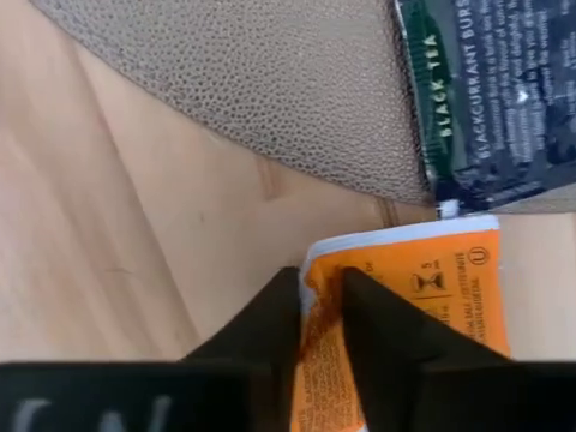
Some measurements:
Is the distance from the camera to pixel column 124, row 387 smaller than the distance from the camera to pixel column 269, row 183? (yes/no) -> yes
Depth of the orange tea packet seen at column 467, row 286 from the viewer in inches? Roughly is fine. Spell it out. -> four inches
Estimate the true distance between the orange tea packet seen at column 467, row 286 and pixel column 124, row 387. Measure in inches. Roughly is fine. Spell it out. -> three inches
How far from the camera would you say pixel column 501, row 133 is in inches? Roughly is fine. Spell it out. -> four inches
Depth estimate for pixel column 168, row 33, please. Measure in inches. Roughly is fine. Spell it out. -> three inches
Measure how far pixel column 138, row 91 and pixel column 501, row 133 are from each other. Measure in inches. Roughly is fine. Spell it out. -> three inches
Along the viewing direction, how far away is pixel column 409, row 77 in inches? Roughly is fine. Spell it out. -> four inches
